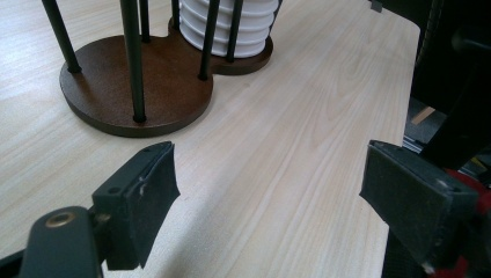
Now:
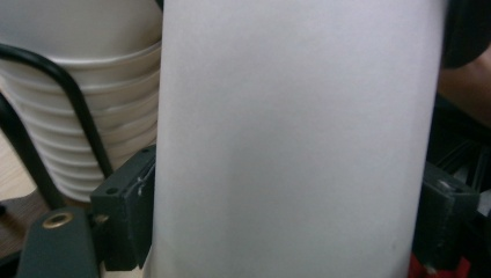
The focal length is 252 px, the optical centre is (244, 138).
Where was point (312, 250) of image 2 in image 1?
out of view
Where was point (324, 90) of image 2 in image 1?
out of view
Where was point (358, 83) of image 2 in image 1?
out of view
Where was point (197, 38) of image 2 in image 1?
out of view
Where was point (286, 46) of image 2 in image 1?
out of view
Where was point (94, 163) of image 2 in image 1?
[229, 9]
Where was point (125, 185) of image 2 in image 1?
on the gripper
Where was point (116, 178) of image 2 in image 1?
on the gripper
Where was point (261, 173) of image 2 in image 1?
out of view
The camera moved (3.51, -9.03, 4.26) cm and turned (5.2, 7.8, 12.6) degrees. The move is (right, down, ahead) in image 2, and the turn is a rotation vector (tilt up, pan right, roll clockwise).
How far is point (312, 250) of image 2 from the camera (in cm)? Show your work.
Match in image 1: out of view, so can't triangulate
Depth by eye ~ 5.6 cm
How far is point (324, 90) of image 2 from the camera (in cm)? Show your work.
Match in image 1: out of view, so can't triangulate
Depth by eye ~ 5.1 cm
